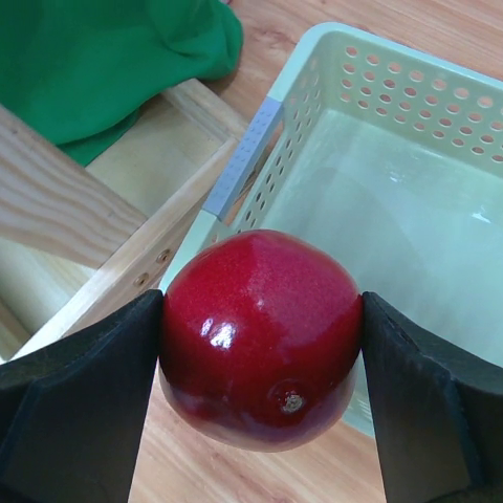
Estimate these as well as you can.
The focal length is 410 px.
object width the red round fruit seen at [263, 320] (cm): 6.1
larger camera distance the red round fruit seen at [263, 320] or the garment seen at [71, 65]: garment
